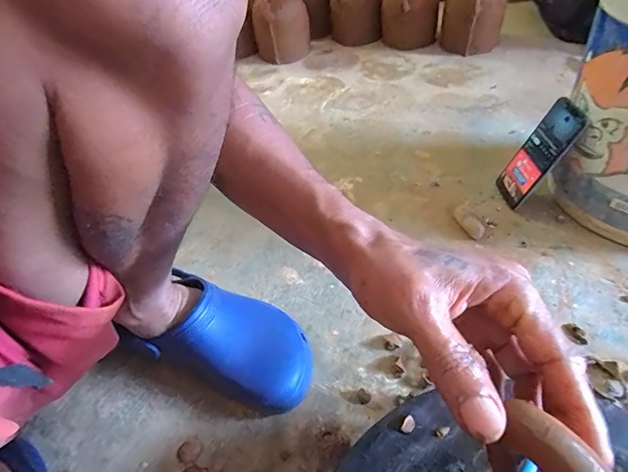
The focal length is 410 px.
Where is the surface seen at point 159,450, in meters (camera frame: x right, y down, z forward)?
(-0.159, 0.221, 0.428)

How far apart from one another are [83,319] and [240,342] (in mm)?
176

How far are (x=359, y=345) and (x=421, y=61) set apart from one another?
2.594 feet

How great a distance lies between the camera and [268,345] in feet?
1.459

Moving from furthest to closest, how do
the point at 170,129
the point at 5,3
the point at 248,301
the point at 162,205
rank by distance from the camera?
1. the point at 248,301
2. the point at 162,205
3. the point at 170,129
4. the point at 5,3

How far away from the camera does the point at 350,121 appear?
2.764 feet

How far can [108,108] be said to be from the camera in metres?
0.180

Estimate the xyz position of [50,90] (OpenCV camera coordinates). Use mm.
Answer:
(-108, -60, 165)

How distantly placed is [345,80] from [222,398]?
0.780 metres

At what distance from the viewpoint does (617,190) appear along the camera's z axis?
0.518 metres

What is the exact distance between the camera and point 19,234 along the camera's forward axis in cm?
23.3

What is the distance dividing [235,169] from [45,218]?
0.142 metres

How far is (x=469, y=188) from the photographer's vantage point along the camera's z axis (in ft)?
2.193

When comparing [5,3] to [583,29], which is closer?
[5,3]

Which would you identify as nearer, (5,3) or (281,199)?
(5,3)

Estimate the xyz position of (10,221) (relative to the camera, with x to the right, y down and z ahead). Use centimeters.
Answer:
(-16.7, -0.8, 22.5)

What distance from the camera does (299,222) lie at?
0.279 metres

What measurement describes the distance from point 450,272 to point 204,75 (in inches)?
6.09

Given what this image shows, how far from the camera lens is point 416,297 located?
193 millimetres

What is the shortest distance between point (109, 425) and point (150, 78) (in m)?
0.416

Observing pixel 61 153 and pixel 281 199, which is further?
pixel 281 199

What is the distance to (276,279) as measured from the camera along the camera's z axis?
0.570 meters

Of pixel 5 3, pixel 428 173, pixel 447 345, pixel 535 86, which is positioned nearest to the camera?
pixel 5 3
